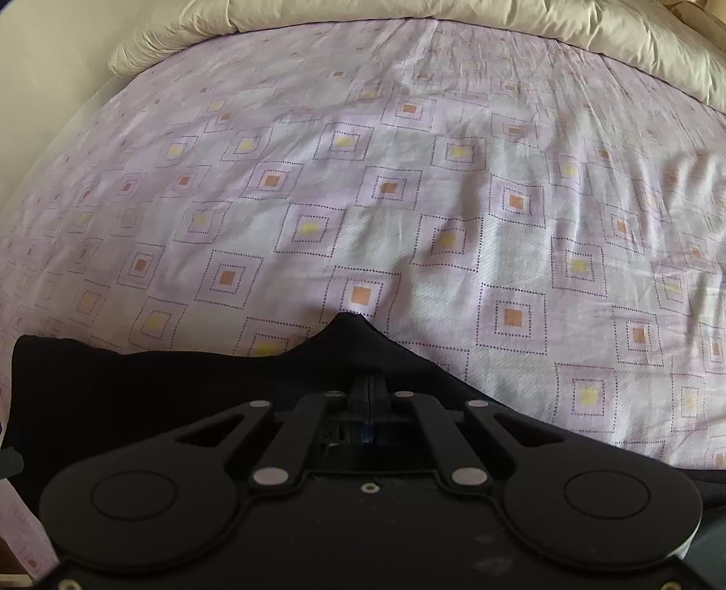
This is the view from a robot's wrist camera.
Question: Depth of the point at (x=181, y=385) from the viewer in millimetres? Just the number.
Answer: 145

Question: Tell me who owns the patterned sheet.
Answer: Can't tell from the photo.

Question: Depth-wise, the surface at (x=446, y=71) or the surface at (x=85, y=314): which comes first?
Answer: surface at (x=85, y=314)

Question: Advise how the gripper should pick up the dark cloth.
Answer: Pinch a raised fold and lift gently.

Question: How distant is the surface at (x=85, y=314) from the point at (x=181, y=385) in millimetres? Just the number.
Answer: 138

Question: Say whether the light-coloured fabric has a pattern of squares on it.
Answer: Yes, the light fabric is patterned with squares.

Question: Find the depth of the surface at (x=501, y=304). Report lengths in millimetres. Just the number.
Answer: 169

